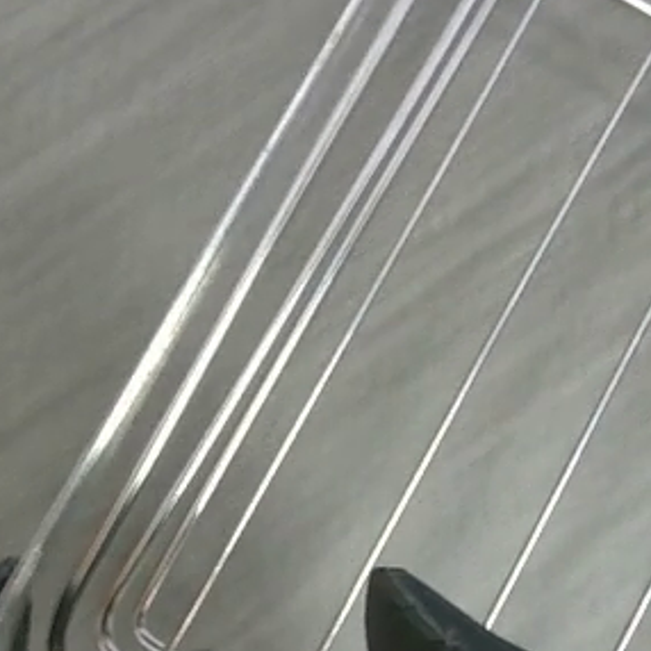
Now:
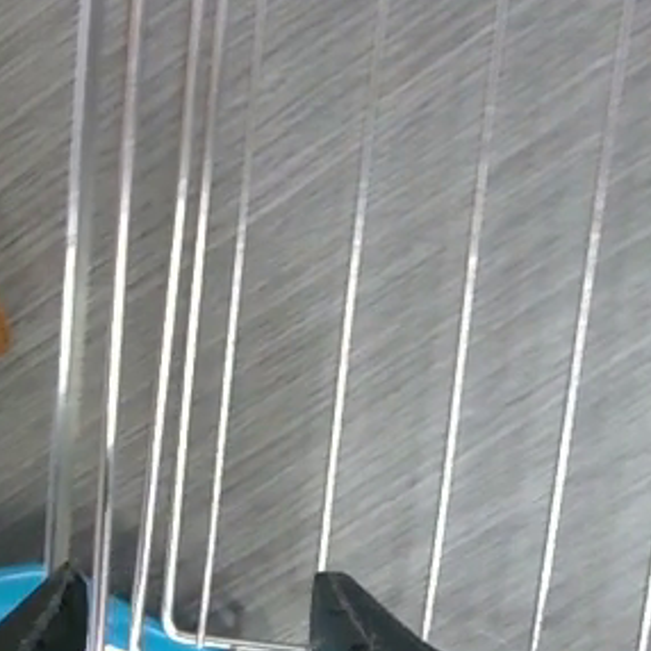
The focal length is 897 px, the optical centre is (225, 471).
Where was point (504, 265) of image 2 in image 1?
out of view
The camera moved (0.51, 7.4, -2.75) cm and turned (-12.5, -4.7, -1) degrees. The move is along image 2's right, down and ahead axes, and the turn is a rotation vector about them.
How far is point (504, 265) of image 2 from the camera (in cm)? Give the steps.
In image 1: out of view, so can't triangulate
Estimated depth ≈ 25.4 cm
